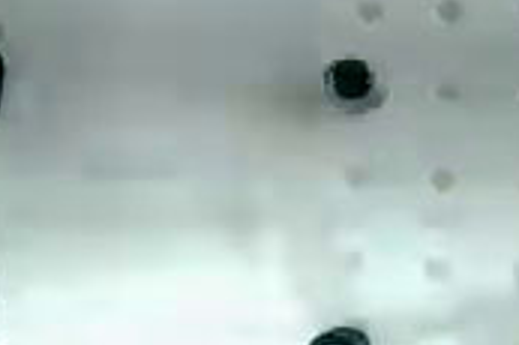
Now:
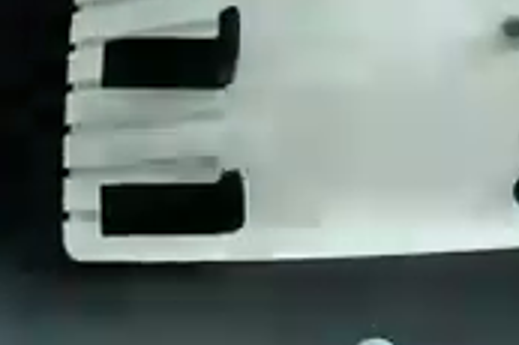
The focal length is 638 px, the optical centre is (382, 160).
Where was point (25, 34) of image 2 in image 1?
out of view
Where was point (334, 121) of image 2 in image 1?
[100, 186]
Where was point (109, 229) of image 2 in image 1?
out of view
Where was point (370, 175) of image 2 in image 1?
[133, 272]
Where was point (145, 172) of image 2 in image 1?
out of view
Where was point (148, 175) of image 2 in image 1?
out of view
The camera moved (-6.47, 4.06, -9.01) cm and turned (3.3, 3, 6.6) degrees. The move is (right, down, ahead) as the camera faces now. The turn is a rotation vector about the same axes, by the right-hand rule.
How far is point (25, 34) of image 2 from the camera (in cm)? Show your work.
In image 1: out of view, so can't triangulate
Estimated depth: about 28.8 cm
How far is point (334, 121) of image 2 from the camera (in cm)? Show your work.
In image 1: (100, 186)
Lens distortion: too large to triangulate
Estimated depth: about 24.7 cm
